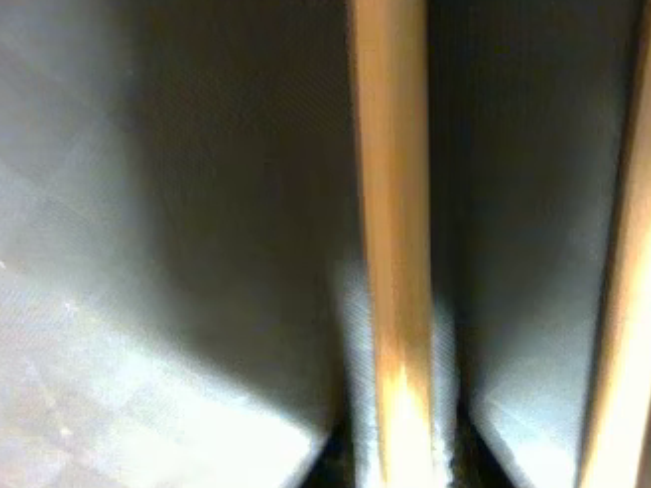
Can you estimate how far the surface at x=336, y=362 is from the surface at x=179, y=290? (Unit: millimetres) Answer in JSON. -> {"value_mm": 23}
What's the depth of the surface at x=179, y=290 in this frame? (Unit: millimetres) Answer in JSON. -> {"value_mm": 84}
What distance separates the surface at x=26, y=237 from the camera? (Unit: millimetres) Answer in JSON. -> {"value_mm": 82}
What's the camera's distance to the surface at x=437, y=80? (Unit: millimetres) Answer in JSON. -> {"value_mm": 70}
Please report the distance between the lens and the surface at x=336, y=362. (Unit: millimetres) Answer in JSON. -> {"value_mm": 88}
